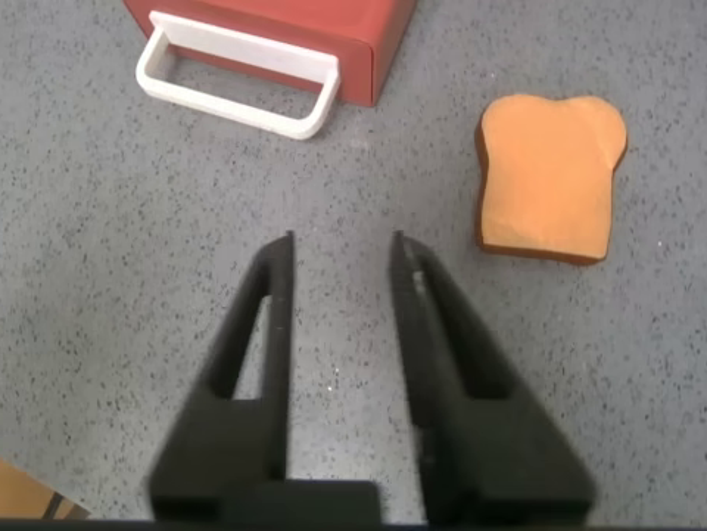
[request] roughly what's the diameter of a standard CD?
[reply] About 12 cm
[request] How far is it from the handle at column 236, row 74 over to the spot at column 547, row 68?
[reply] Roughly 243 mm.
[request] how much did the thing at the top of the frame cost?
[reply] Can't tell from a photo.
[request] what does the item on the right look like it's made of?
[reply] It looks like soft foam.
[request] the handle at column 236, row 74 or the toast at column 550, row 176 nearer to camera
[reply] The toast.
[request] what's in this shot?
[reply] An open black gripper over a speckled grey surface, with a toy bread slice on the right and a red box or drawer with a white handle at the top.
